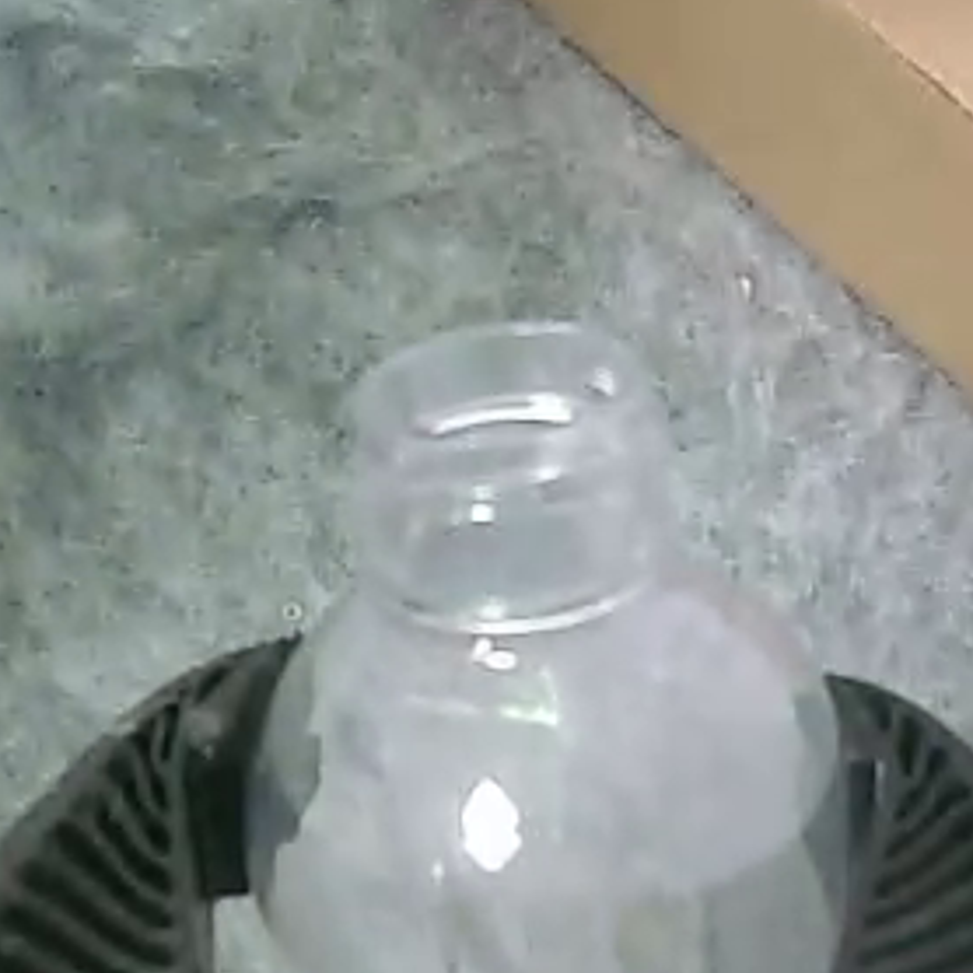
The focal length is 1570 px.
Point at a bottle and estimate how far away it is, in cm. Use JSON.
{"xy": [544, 817], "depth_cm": 11.4}
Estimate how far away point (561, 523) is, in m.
0.118
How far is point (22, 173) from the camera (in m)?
0.228
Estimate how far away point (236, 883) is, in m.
0.117
